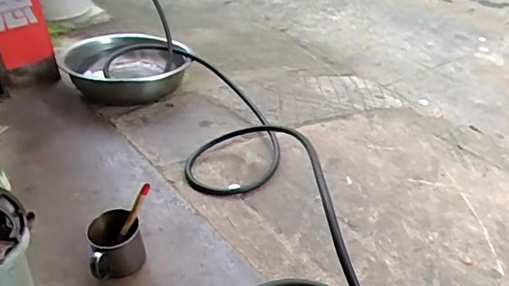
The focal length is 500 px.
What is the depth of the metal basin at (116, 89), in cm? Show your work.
Opposite edges: (58, 62), (191, 62)
Physical span ≈ 36.4 cm
Span in pixels = 191 − 58 = 133 px
Distance = focal length × physical span / span in pixels = 500 × 36.4 / 133 = 136.8 cm
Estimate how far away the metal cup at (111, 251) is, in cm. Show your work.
Opposite edges: (116, 208), (116, 278)
Physical span ≈ 11.8 cm
Span in pixels = 278 − 208 = 70 px
Distance = focal length × physical span / span in pixels = 500 × 11.8 / 70 = 84.3 cm
